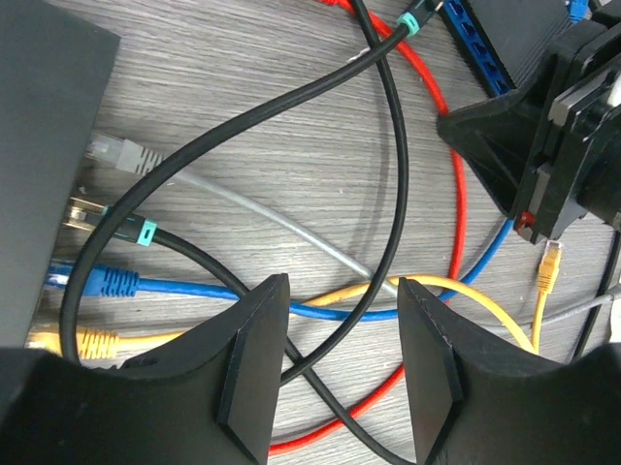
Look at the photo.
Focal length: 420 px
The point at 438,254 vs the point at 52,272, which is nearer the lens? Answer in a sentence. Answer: The point at 52,272 is closer to the camera.
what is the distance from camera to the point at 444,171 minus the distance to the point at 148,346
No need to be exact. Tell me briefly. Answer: Something like 0.07 m.
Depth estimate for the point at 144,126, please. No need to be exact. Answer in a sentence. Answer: The point at 144,126 sits about 0.20 m away.
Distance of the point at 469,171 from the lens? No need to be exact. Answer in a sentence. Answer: It's roughly 0.28 m from the lens.
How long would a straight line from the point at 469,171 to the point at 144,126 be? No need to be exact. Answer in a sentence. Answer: I'd say 0.20 m.
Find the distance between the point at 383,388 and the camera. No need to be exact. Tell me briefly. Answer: 0.29 m or so.
